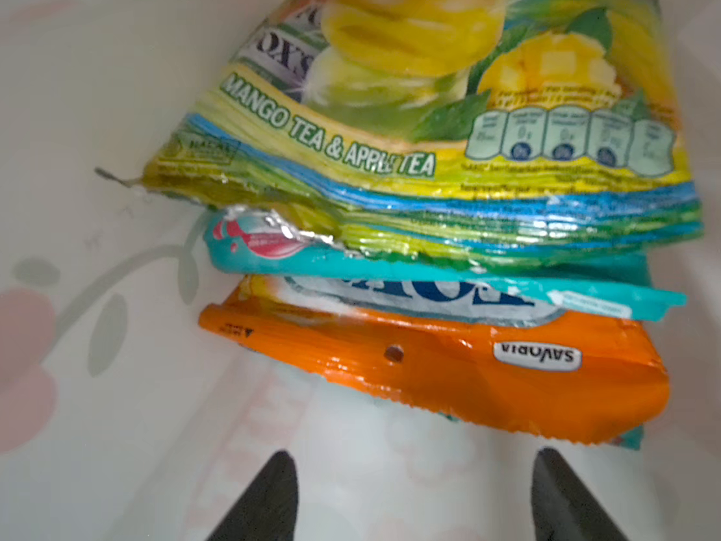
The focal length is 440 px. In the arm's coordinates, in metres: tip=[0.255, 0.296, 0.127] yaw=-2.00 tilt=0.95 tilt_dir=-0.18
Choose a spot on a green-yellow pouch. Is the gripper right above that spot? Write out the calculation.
Green-yellow pouch: pixel (429, 73)
Spot straight below the gripper: (461, 464)
Offset right in the picture ≈ 0.009 m, ignoring height (the point only appears left of the landing spot because of the viewpoint)
Offset up in the picture ≈ 0.092 m
Picture right, in the arm's axes = (cos(yaw), sin(yaw)) = (cos(-2.00), sin(-2.00)) = (-0.416, -0.909)
Picture up, in the arm's axes = (-sin(yaw), cos(yaw)) = (0.909, -0.416)
Move = offset right × picture right + offset up × picture up = 0.009 × (-0.416, -0.909) + 0.092 × (0.909, -0.416) = (0.080, -0.046) m
Goal = tip + move = (0.255, 0.296) + (0.080, -0.046) = (0.335, 0.250) m
Length of the move = √(0.080² + (-0.046)²) = 0.092 m
Lined up (within 0.02 m)? 0.092 ≥ 0.02, so no
